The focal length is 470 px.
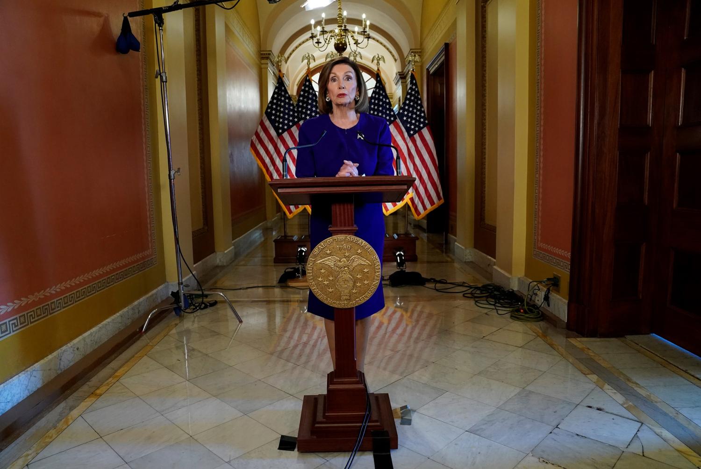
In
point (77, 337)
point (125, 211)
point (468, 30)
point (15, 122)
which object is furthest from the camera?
point (468, 30)

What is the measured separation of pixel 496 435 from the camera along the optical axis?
209 centimetres

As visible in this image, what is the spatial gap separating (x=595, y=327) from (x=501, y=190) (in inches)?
75.1

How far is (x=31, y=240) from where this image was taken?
2592 millimetres

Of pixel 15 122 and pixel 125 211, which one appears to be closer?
pixel 15 122

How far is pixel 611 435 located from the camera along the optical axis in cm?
207

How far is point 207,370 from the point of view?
2.89 m

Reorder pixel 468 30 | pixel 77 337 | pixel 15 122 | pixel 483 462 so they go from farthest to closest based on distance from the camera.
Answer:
pixel 468 30 → pixel 77 337 → pixel 15 122 → pixel 483 462

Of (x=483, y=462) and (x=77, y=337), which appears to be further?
(x=77, y=337)

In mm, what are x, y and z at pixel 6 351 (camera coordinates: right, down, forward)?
(-1745, 594, 2369)

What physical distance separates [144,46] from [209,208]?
260 cm

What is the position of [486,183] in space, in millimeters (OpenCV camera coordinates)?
(1820, -677, 6234)

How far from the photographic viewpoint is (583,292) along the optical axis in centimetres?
335

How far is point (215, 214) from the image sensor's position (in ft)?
21.3

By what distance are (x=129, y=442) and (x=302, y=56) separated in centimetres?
1634

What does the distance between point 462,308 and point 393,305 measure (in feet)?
2.06

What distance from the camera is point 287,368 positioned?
290cm

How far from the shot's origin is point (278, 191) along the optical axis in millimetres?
1743

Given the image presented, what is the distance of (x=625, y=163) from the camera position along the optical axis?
127 inches

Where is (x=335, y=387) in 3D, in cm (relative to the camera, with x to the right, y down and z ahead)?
(-6, 65, 199)

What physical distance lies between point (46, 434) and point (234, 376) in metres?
0.96

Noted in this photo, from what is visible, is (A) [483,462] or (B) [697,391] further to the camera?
(B) [697,391]

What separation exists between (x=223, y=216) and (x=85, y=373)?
388cm
